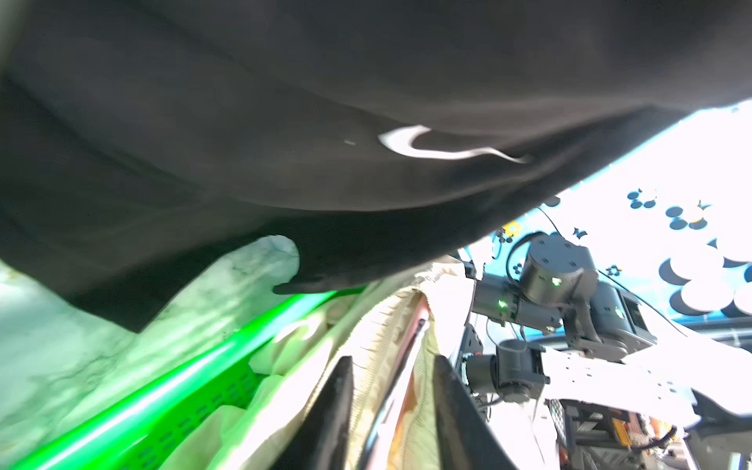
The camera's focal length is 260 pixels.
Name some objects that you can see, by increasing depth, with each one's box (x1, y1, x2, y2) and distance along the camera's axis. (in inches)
1. green plastic basket: [12, 293, 335, 470], 8.1 in
2. cream fabric garment: [160, 296, 358, 470], 9.2 in

